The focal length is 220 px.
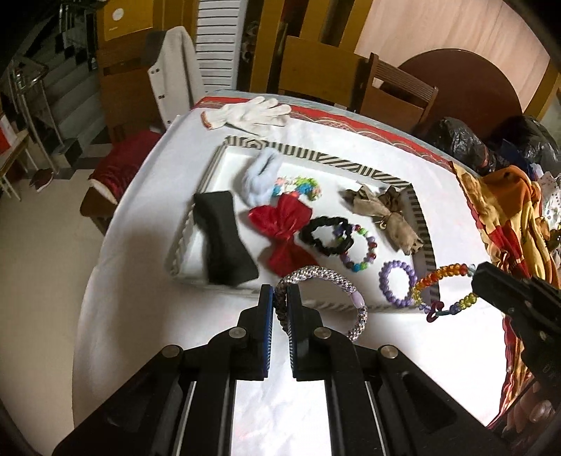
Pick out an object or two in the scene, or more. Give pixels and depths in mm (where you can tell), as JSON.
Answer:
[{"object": "silver-lilac braided bracelet", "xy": [325, 277]}, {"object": "coloured bead bracelet", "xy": [364, 249]}, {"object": "black scrunchie", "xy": [325, 235], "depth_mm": 281}, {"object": "white glove", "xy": [252, 112], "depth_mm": 393}, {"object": "striped-rim white tray", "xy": [325, 156], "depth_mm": 315}, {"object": "brown bow", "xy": [382, 214], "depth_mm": 288}]

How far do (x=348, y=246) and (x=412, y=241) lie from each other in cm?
10.3

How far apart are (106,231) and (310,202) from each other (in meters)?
0.910

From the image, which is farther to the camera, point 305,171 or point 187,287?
point 305,171

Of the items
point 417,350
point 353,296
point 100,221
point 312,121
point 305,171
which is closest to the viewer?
point 353,296

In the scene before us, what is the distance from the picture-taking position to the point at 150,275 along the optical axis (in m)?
0.212

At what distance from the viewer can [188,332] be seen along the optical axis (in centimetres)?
19.2

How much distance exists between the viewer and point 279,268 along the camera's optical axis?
0.741 ft

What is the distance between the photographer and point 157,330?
0.607ft

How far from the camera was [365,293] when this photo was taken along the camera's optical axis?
25.0cm

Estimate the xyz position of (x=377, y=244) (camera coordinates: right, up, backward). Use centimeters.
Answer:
(13.8, -1.3, -28.9)

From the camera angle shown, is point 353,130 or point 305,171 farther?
point 353,130

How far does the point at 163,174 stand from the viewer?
0.286 meters

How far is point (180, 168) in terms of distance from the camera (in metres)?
0.298

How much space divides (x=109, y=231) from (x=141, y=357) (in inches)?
7.08

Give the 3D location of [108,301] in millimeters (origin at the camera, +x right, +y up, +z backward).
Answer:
(-202, -78, -184)

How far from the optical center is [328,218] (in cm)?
28.5

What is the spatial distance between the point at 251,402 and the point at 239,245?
0.167 m
